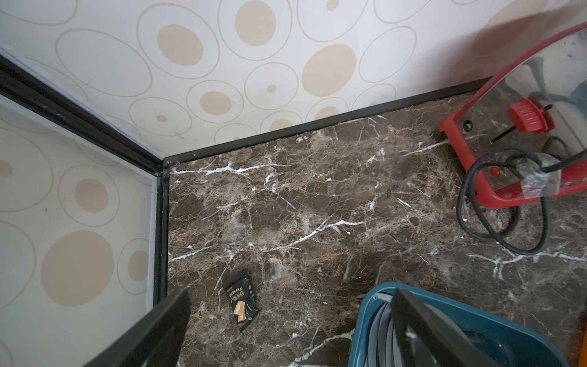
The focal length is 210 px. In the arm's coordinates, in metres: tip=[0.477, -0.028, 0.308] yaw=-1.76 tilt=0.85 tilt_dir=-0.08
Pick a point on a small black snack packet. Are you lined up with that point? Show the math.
Small black snack packet: pixel (239, 289)
Going straight down, the gripper lands at: (311, 277)
Gap right in the image ~ -0.123 m
Gap up in the image ~ -0.017 m
Image right, in the arm's axes = (cos(yaw), sin(yaw)) = (cos(-1.76), sin(-1.76)) = (-0.188, -0.982)
Image up, in the arm's axes = (-sin(yaw), cos(yaw)) = (0.982, -0.188)
Move = gap right * image right + gap up * image up = -0.123 * (-0.188, -0.982) + (-0.017) * (0.982, -0.188) = (0.006, 0.124) m
Target = tip + move = (0.477, -0.028) + (0.006, 0.124) = (0.483, 0.096) m
Distance to move = sqrt(0.006**2 + 0.124**2) = 0.124 m
Lined up (within 0.02 m)? 0.124 >= 0.02, so no
